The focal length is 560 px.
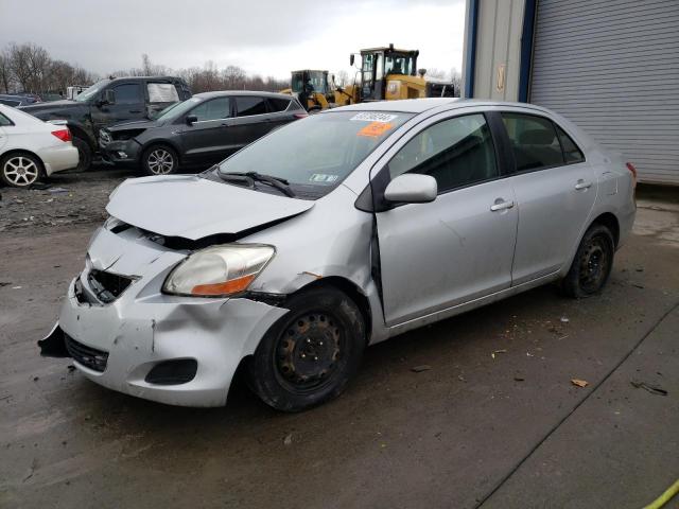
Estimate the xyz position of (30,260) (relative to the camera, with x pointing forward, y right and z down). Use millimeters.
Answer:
(5789, -3219, 61)

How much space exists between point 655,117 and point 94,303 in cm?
1003

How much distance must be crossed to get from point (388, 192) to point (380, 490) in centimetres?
151

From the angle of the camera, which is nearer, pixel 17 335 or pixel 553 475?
pixel 553 475

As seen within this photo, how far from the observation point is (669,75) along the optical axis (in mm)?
9398

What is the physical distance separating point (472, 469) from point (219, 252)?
1551mm

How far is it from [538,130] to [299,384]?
2721mm

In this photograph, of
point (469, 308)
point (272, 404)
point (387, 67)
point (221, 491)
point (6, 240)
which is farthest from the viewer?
point (387, 67)

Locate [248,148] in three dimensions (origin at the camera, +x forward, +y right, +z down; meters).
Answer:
(4.14, -0.67, -0.79)

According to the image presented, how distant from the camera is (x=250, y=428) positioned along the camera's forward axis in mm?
2865

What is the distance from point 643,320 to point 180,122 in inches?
347

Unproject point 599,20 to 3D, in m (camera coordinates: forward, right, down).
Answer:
(10.05, 4.71, -4.23)

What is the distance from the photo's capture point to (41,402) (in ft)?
10.1

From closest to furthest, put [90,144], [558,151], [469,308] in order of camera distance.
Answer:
1. [469,308]
2. [558,151]
3. [90,144]

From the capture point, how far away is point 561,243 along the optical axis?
421 centimetres

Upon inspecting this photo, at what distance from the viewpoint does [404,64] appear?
793 inches

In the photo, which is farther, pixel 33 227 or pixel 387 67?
pixel 387 67

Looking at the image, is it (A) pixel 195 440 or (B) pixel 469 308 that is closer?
(A) pixel 195 440

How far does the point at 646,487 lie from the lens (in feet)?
7.98

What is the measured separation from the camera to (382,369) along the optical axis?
3520 mm

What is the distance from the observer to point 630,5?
9594 millimetres

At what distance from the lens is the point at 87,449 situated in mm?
2691

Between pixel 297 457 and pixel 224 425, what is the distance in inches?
19.2
